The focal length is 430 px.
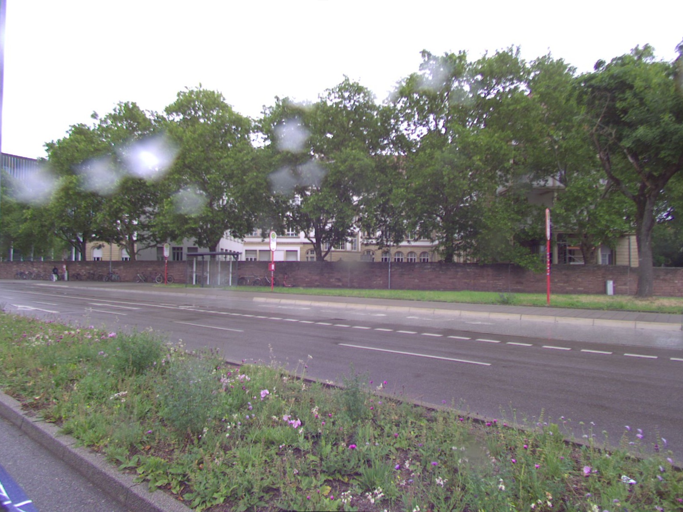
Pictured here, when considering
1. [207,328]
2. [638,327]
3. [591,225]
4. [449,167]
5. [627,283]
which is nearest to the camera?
[207,328]

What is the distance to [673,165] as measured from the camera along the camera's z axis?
671 inches

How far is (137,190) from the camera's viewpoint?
38539 millimetres

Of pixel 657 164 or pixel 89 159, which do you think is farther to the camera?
pixel 89 159

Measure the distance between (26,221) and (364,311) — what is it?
42.0 m

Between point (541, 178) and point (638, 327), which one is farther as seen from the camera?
point (541, 178)

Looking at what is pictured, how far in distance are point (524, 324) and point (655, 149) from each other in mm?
9136

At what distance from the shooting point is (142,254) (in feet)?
177

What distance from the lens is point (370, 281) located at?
36481 mm

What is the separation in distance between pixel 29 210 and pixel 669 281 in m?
59.6

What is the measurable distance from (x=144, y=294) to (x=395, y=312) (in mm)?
19283

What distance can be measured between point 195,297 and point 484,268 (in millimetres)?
22850

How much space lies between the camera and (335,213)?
3127cm

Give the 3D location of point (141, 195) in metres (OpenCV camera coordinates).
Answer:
(-17.76, -5.21, 37.06)

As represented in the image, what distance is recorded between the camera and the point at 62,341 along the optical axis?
6.96 meters

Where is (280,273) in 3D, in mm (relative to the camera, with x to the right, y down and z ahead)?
(-5538, 1561, 38174)

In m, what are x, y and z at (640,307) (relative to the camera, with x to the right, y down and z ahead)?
(10.06, 1.70, 14.75)

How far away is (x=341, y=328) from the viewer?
11.9m

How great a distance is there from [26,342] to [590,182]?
32709 mm

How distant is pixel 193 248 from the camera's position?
178 feet

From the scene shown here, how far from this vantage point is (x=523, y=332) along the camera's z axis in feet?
37.6

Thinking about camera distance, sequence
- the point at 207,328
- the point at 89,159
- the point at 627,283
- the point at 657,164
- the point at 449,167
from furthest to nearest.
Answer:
the point at 89,159
the point at 627,283
the point at 449,167
the point at 657,164
the point at 207,328

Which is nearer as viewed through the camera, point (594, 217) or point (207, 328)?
point (207, 328)
